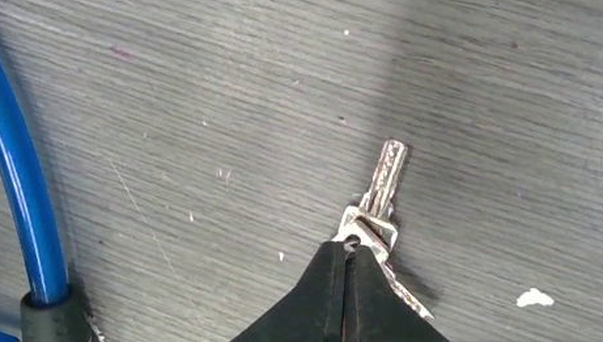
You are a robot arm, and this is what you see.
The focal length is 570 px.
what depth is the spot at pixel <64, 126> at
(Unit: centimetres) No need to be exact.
Approximately 21 centimetres.

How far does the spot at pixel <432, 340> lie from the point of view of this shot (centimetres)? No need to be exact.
Looks like 8 centimetres.

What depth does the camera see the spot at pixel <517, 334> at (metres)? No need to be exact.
It's 0.17 metres away.

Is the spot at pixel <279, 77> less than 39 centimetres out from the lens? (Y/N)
Y.

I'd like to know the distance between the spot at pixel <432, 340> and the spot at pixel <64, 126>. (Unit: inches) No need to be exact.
Just about 7 inches.

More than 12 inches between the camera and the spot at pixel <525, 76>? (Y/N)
N.

